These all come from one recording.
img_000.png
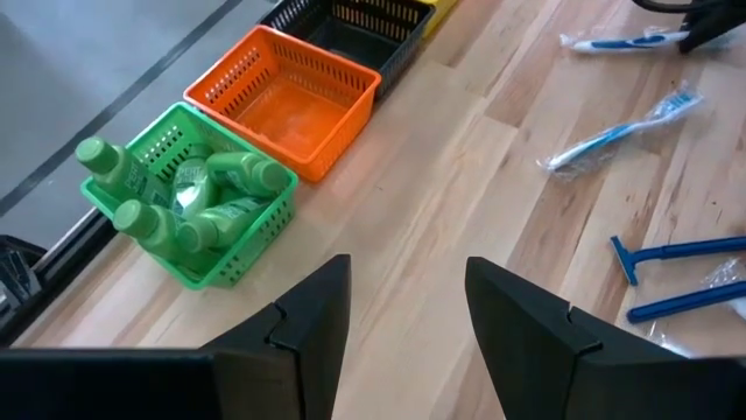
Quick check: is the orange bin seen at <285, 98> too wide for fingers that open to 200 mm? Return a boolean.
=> False
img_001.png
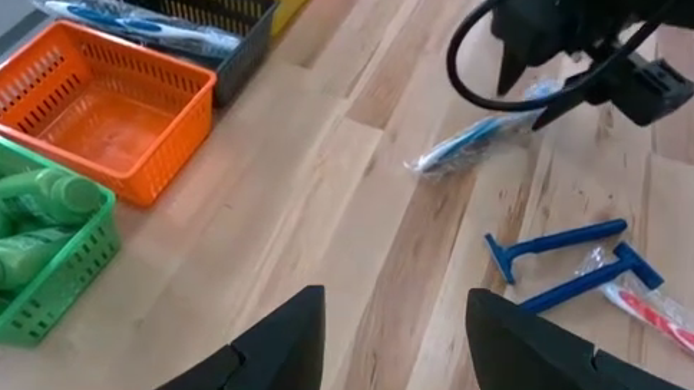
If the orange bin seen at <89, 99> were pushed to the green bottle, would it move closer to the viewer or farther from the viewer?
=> closer
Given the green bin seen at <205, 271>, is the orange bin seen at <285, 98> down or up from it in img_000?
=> up
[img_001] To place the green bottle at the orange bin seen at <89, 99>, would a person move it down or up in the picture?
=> up
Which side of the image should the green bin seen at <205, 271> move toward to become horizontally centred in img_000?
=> right
